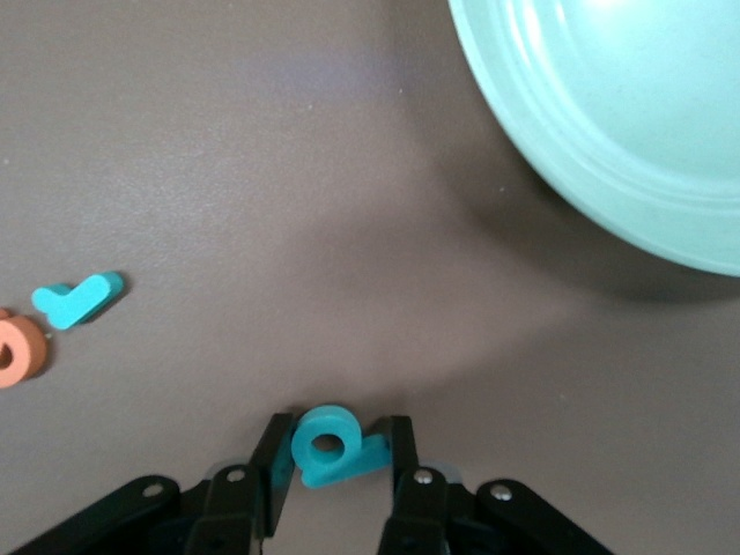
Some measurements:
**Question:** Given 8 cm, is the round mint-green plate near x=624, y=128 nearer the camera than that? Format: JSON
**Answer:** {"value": false}

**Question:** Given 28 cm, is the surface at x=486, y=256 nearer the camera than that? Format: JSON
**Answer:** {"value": true}

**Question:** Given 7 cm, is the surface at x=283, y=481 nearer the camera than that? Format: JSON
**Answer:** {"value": false}

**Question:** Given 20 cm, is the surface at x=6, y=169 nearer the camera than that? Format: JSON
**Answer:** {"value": true}

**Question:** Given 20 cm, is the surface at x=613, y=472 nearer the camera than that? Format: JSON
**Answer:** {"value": true}

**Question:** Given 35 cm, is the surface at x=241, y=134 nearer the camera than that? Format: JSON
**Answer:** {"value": true}

